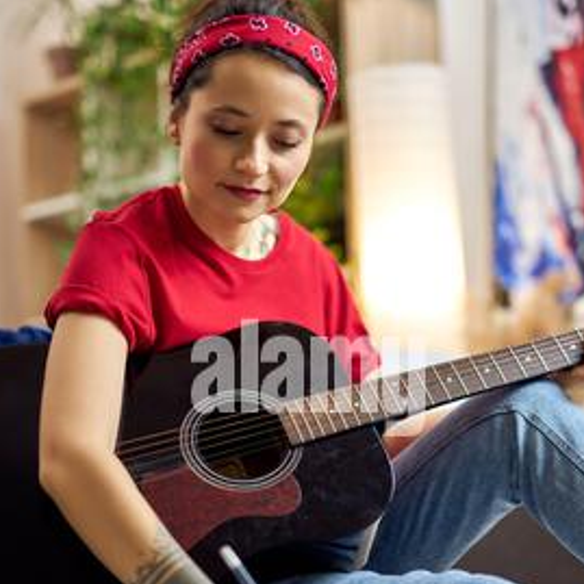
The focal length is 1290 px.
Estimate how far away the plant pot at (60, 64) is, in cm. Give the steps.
Edges: (62, 43), (62, 79)
Actual span ≈ 12.1 cm
Span in the image = 79 − 43 = 36 px
Depth = focal length × actual span ÷ span in the image = 1290 × 12.1 ÷ 36 = 433.6 cm
